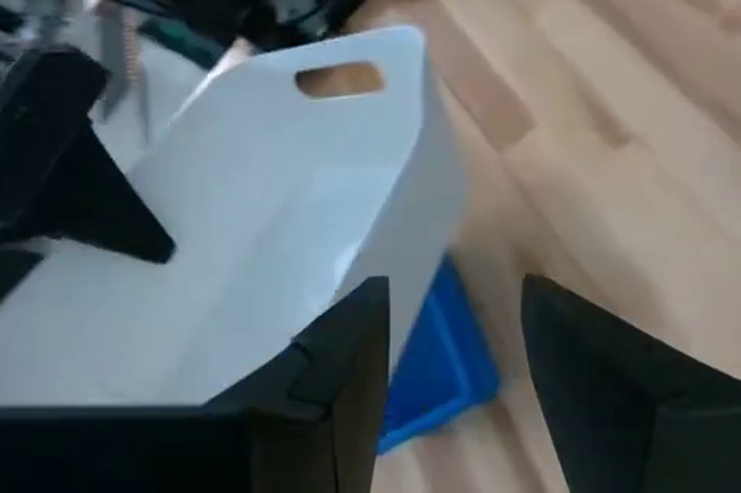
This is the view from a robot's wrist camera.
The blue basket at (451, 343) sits 24.0 centimetres from the gripper's fingertips.
